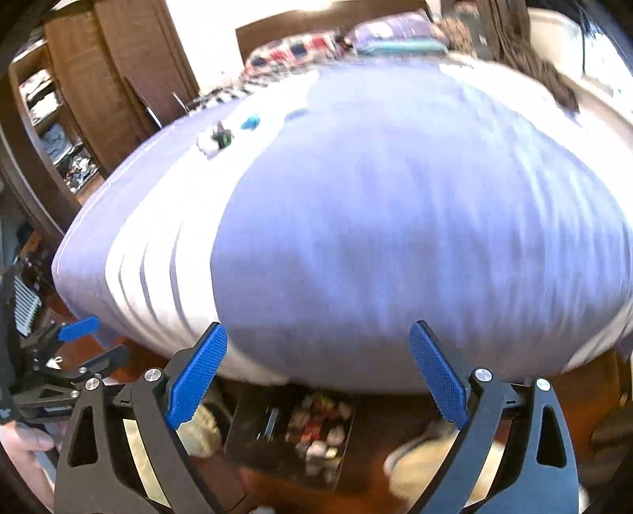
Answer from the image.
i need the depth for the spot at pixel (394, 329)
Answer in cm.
Estimated at 14.6 cm.
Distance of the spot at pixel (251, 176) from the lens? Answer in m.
I'd say 0.219 m.
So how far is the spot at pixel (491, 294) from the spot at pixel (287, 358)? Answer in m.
My estimate is 0.160 m.
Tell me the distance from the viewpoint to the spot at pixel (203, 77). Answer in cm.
About 156.8 cm from the camera.
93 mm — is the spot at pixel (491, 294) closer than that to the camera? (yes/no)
No.
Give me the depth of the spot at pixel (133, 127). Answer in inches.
I'd estimate 45.2 in.
